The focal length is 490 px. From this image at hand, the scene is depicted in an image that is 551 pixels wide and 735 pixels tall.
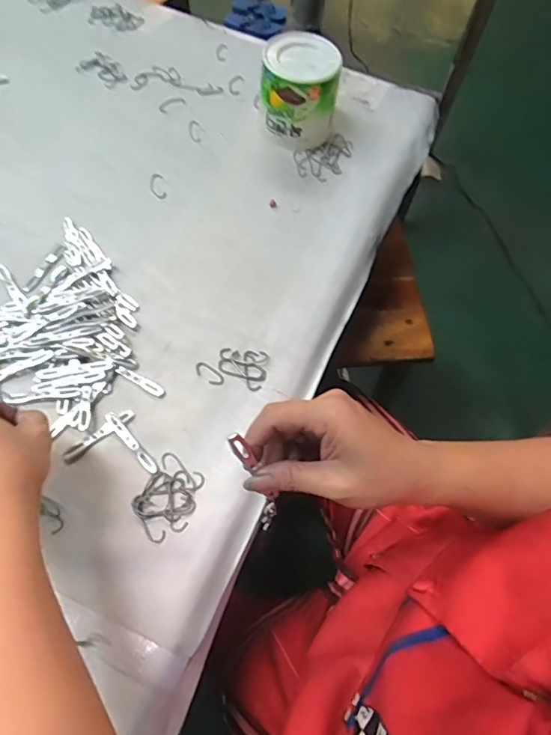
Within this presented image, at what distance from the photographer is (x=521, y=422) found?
1.489m

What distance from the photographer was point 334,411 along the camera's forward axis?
0.981 ft

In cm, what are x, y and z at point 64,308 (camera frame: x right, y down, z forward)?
(-21.1, -5.9, 49.5)

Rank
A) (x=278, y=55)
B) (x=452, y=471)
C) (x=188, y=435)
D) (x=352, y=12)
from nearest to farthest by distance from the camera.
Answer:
(x=452, y=471) → (x=188, y=435) → (x=278, y=55) → (x=352, y=12)

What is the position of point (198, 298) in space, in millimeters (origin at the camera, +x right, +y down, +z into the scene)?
(-83, -74, 526)

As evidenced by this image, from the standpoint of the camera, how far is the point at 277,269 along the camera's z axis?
1.831 feet

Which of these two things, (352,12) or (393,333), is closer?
(393,333)

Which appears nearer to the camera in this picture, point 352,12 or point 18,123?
point 18,123

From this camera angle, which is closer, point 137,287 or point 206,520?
point 206,520

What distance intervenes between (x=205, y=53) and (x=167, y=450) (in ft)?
1.952

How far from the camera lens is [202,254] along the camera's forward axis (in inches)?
21.87

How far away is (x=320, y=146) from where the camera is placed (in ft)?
2.115

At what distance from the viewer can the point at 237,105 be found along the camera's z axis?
2.181ft

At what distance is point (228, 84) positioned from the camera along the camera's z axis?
2.245 ft

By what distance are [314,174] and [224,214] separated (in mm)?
128

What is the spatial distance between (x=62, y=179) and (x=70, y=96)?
153mm

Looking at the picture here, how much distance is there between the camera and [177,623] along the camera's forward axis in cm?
38.6

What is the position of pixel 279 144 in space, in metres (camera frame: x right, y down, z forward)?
(0.005, -0.285, 0.628)

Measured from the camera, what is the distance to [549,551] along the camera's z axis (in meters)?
0.266

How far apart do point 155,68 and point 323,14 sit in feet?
5.751

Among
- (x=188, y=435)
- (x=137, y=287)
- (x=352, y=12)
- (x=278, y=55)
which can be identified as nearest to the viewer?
(x=188, y=435)

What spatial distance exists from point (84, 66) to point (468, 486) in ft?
2.393

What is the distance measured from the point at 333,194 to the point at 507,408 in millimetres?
1126
